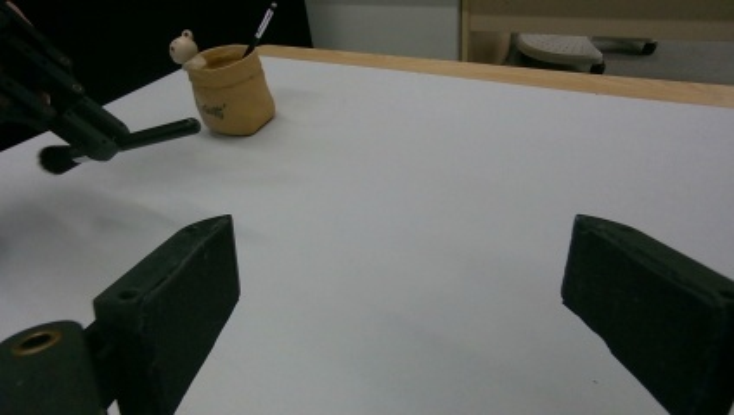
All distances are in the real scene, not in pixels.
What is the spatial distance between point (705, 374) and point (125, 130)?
346 millimetres

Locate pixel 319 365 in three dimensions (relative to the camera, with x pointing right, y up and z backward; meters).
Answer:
(-0.025, -0.086, -0.202)

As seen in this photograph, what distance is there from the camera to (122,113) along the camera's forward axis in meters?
0.52

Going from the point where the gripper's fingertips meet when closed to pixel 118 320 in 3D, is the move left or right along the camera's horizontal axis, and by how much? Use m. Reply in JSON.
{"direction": "left", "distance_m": 0.048}

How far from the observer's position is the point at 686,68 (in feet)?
5.33

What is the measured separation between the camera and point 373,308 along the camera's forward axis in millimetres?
224

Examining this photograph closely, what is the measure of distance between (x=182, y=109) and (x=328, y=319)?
402mm

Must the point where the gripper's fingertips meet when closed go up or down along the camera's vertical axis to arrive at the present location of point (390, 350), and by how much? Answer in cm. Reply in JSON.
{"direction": "down", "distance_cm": 7.1}

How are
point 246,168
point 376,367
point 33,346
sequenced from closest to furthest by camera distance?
point 33,346 < point 376,367 < point 246,168

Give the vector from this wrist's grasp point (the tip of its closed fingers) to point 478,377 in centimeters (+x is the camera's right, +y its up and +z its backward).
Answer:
(4.7, -7.8, -7.3)

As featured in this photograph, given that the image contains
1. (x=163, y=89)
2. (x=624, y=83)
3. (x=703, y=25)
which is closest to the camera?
(x=624, y=83)

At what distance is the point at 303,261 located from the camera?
261 millimetres

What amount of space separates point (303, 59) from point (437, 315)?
0.54 metres

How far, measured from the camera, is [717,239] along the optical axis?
0.742ft

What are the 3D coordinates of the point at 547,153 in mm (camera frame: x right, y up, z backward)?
(153, 45, -316)

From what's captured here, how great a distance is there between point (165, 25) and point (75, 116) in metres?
1.10

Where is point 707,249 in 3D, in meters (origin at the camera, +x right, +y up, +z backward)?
(0.202, -0.026, -0.221)

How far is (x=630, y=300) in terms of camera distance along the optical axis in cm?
7.6

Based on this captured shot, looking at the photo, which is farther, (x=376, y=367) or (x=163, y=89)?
(x=163, y=89)

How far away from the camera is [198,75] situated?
37.3cm

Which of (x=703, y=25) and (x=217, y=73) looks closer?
(x=217, y=73)

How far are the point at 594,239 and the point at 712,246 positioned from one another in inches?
8.20

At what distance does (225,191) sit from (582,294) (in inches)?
12.10

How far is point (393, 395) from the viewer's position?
0.608 feet

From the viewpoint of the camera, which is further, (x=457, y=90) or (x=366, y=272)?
(x=457, y=90)

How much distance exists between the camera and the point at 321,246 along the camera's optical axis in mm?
269

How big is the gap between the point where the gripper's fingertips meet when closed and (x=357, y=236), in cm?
16.1
